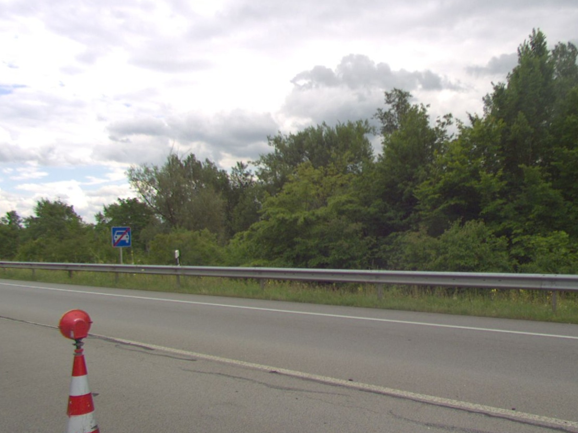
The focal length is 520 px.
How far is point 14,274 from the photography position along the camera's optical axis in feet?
89.1

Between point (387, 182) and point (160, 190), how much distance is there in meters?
33.4

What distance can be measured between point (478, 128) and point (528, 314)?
8.85 meters

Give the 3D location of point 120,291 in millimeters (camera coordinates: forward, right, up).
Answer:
(18108, -5594, -2451)

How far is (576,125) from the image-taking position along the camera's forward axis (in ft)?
52.2

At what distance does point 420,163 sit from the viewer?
20.7 m

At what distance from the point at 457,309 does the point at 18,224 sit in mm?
76066

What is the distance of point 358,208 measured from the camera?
1949 centimetres

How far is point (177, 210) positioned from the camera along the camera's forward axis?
165 feet

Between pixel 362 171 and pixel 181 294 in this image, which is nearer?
pixel 181 294

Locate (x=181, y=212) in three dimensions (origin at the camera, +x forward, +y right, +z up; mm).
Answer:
(50157, -9922, 316)

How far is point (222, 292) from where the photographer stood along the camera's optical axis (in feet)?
49.9

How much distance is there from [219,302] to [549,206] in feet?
32.9

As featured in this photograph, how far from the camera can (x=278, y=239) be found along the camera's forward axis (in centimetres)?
2234

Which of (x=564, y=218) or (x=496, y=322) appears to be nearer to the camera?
(x=496, y=322)

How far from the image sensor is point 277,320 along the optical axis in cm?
1012

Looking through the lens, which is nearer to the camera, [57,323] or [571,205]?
[57,323]

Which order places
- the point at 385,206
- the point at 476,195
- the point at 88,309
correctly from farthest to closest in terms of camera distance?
1. the point at 385,206
2. the point at 476,195
3. the point at 88,309

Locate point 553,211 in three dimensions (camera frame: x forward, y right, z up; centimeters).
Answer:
(1519, 802, 16)

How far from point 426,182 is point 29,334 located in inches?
593

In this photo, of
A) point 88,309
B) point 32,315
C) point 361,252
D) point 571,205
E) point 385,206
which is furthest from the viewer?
point 385,206

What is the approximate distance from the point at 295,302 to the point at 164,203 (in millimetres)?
39066

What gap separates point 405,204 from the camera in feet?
73.9
